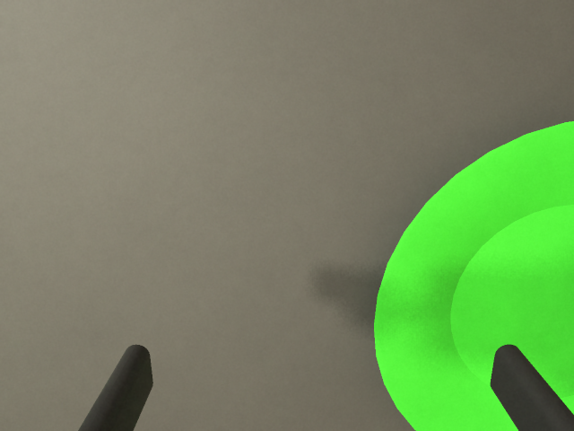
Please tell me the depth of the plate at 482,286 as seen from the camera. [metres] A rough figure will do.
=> 0.24 metres
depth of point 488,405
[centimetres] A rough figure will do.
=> 26 centimetres
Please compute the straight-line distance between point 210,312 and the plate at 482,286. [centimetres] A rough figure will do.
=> 15 centimetres
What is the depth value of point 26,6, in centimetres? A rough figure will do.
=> 20 centimetres
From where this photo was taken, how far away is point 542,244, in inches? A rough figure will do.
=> 9 inches
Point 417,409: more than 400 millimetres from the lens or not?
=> no
